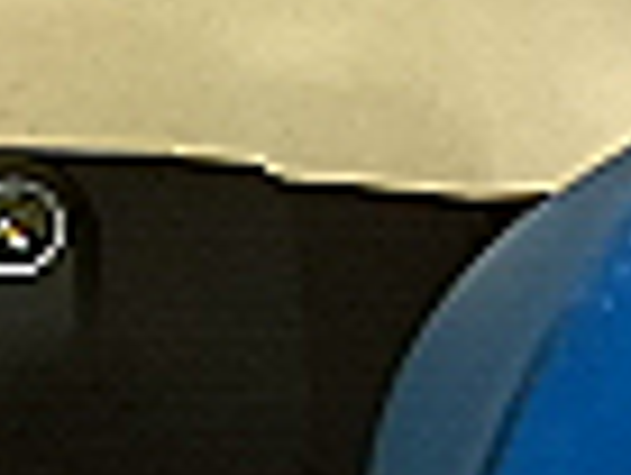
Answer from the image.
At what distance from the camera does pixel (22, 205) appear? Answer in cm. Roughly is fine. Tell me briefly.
Looks like 48 cm.
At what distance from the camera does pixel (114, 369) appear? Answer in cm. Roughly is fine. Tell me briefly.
Looks like 46 cm.
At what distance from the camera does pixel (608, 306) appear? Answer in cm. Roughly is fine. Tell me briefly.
Looks like 18 cm.
